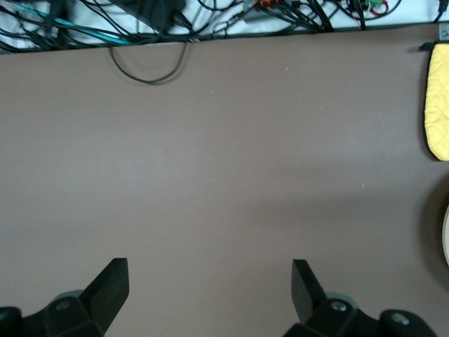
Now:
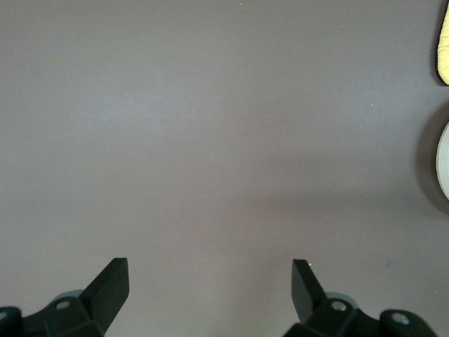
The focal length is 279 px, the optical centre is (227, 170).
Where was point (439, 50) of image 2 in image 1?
[426, 126]
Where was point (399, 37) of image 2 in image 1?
[382, 114]
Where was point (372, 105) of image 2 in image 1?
[364, 185]
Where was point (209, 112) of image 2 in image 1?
[186, 205]
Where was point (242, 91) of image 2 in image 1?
[220, 180]
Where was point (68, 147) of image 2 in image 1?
[33, 251]
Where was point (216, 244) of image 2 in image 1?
out of view
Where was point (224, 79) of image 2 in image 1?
[201, 169]
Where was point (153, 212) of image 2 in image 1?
[129, 320]
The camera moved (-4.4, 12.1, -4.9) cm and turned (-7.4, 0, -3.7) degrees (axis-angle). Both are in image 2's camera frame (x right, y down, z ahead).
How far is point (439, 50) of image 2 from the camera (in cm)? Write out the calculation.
Same point in image 1: (426, 126)
Lens distortion: small
With the camera's turn undone = (426, 126) rotated by (7.4, 0, 3.7) degrees = (435, 102)
Parallax in y = 102 - 50 = 52 px
Pixels from centre = 102 - 170 = -68 px
Depth = (focal length * move down - pixels from centre * move ahead) / parallax = (279 * 12.1 - (-68) * (-4.9)) / 52 = (3375.9 - 333.2) / 52 = 3042.7 / 52 = 58.5 cm
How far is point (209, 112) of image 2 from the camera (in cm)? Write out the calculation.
Same point in image 1: (186, 205)
Lens distortion: small
With the camera's turn undone = (186, 205) rotated by (7.4, 0, 3.7) degrees = (185, 166)
Parallax in y = 166 - 112 = 54 px
Pixels from centre = 166 - 170 = -4 px
Depth = (focal length * move down - pixels from centre * move ahead) / parallax = (279 * 12.1 - (-4) * (-4.9)) / 54 = (3375.9 - 19.6) / 54 = 3356.3 / 54 = 62.2 cm
